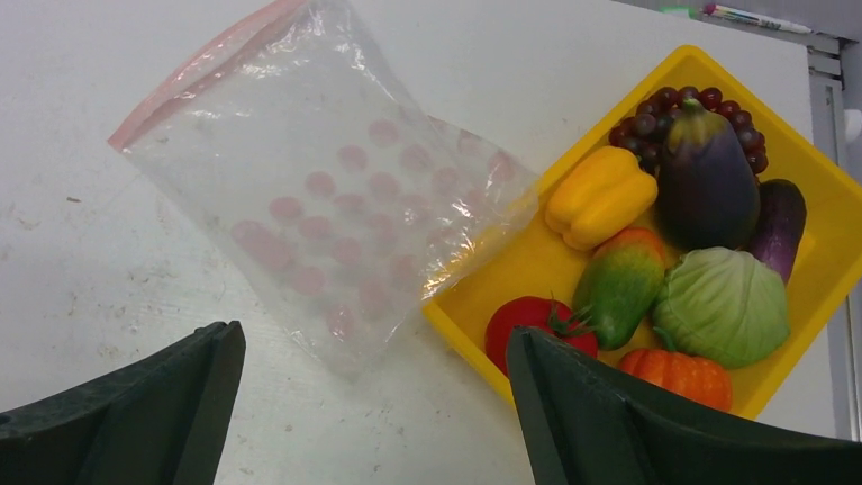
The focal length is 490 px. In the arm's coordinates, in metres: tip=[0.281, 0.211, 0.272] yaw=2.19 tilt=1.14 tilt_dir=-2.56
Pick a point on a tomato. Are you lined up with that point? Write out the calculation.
Tomato: pixel (534, 312)
Going straight down, the gripper lands at: (352, 376)
Offset right in the picture ≈ 0.135 m
Offset up in the picture ≈ 0.044 m
Picture right, in the arm's axes = (cos(yaw), sin(yaw)) = (cos(2.19), sin(2.19)) = (-0.580, 0.814)
Picture up, in the arm's axes = (-sin(yaw), cos(yaw)) = (-0.814, -0.580)
Move = offset right × picture right + offset up × picture up = 0.135 × (-0.580, 0.814) + 0.044 × (-0.814, -0.580) = (-0.114, 0.084) m
Target = tip + move = (0.281, 0.211) + (-0.114, 0.084) = (0.167, 0.295) m
Distance to move = √((-0.114)² + 0.084²) = 0.142 m
Lined up (within 0.02 m)? 0.142 ≥ 0.02, so no
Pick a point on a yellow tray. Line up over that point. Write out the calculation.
Yellow tray: pixel (536, 267)
Going straight down, the gripper lands at: (352, 376)
Offset right in the picture ≈ 0.166 m
Offset up in the picture ≈ 0.097 m
Picture right, in the arm's axes = (cos(yaw), sin(yaw)) = (cos(2.19), sin(2.19)) = (-0.580, 0.814)
Picture up, in the arm's axes = (-sin(yaw), cos(yaw)) = (-0.814, -0.580)
Move = offset right × picture right + offset up × picture up = 0.166 × (-0.580, 0.814) + 0.097 × (-0.814, -0.580) = (-0.175, 0.079) m
Target = tip + move = (0.281, 0.211) + (-0.175, 0.079) = (0.106, 0.290) m
Distance to move = √((-0.175)² + 0.079²) = 0.192 m
Lined up before moving (within 0.02 m)? 0.192 ≥ 0.02, so no
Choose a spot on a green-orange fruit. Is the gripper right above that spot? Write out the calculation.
Green-orange fruit: pixel (623, 276)
Going straight down, the gripper lands at: (352, 376)
Offset right in the picture ≈ 0.214 m
Offset up in the picture ≈ 0.075 m
Picture right, in the arm's axes = (cos(yaw), sin(yaw)) = (cos(2.19), sin(2.19)) = (-0.580, 0.814)
Picture up, in the arm's axes = (-sin(yaw), cos(yaw)) = (-0.814, -0.580)
Move = offset right × picture right + offset up × picture up = 0.214 × (-0.580, 0.814) + 0.075 × (-0.814, -0.580) = (-0.185, 0.131) m
Target = tip + move = (0.281, 0.211) + (-0.185, 0.131) = (0.096, 0.342) m
Distance to move = √((-0.185)² + 0.131²) = 0.227 m
Lined up (within 0.02 m)? 0.227 ≥ 0.02, so no
